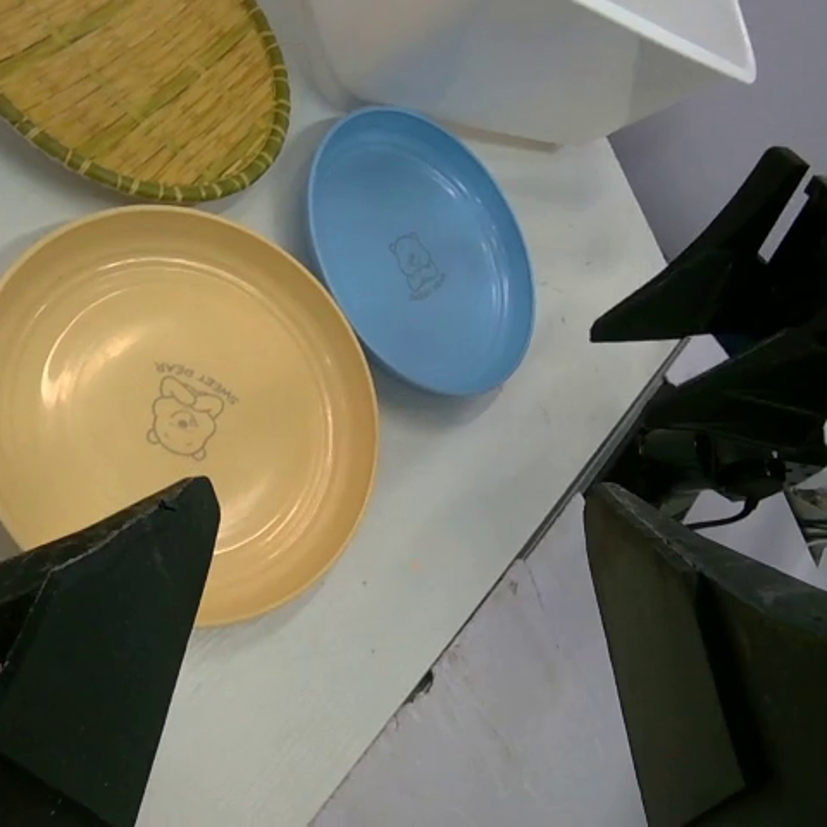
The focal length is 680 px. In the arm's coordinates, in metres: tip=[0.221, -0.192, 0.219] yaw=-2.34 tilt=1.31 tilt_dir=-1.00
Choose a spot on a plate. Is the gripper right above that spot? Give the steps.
Plate: at (155, 345)
Where the gripper would land: (98, 572)
Offset right in the image ≈ 0.008 m
Offset up in the image ≈ 0.111 m
Image right, in the arm's axes = (cos(yaw), sin(yaw)) = (cos(-2.34), sin(-2.34)) = (-0.696, -0.718)
Image up, in the arm's axes = (-sin(yaw), cos(yaw)) = (0.718, -0.696)
Move = offset right * image right + offset up * image up = 0.008 * (-0.696, -0.718) + 0.111 * (0.718, -0.696) = (0.074, -0.083) m
Goal = tip + move = (0.221, -0.192) + (0.074, -0.083) = (0.295, -0.275) m
Distance to move = sqrt(0.074^2 + (-0.083)^2) = 0.111 m
Lined up (within 0.02 m)? 0.111 >= 0.02, so no
